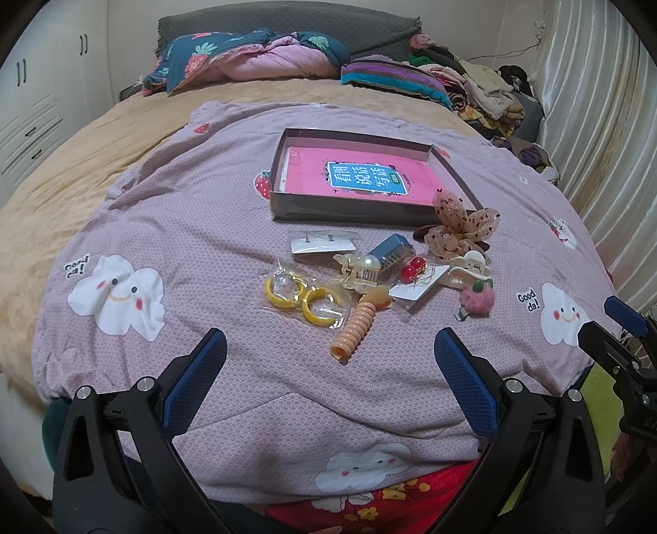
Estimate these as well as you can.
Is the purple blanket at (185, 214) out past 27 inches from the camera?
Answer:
No
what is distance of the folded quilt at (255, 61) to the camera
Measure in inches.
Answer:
About 36.0 inches
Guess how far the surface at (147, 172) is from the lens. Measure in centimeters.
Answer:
About 32.6 centimeters
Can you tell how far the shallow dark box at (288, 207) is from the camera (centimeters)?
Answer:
About 29.6 centimeters
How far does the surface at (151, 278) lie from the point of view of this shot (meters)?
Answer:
About 0.232 meters
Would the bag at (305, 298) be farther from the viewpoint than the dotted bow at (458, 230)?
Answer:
No
